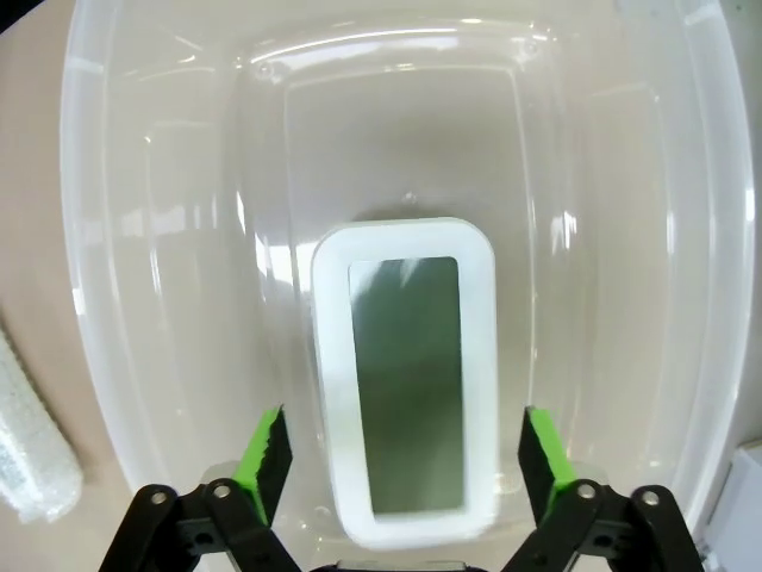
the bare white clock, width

~7.0 centimetres

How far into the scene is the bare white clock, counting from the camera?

~16.6 centimetres

